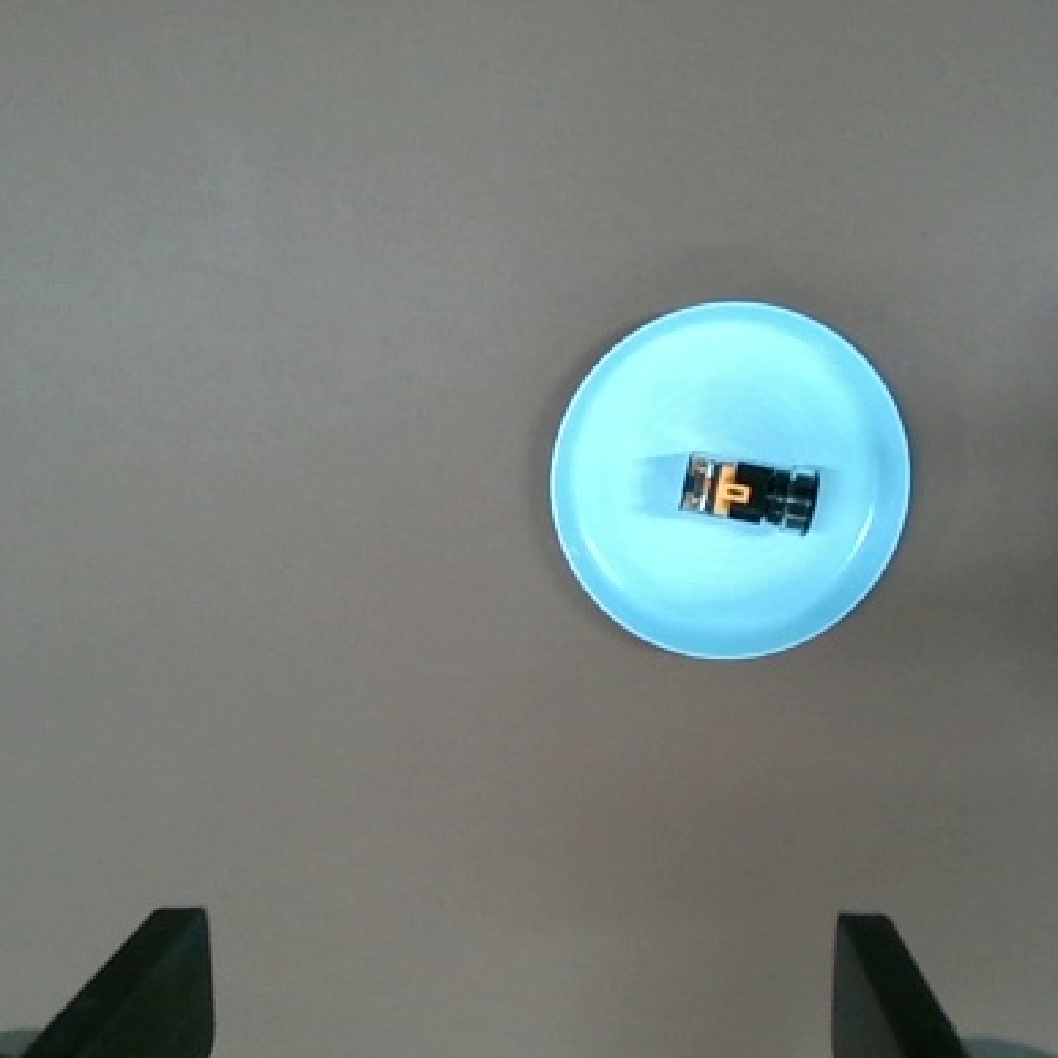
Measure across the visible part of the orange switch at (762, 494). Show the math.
Physical span ≈ 6.5 cm
Opposite edges: (683, 480), (812, 503)
Span in the image = √((812 - 683)² + (503 - 480)²) = 131 px
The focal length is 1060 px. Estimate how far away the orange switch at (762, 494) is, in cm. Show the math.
Depth = focal length × physical span / span in the image = 1060 × 6.5 / 131 = 52.6 cm
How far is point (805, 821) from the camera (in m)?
0.605
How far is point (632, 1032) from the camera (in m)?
0.633
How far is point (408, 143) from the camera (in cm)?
53.6
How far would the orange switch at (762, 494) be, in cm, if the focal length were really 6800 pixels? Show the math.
Depth = focal length × physical span / span in the image = 6800 × 6.5 / 131 = 337.4 cm
